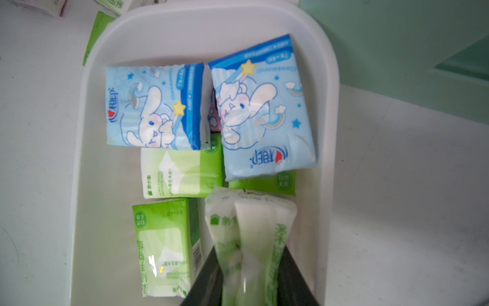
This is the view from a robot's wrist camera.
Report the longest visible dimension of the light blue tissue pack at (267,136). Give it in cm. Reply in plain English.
6.8 centimetres or so.
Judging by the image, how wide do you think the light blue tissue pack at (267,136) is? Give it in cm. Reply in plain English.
Roughly 4.9 centimetres.
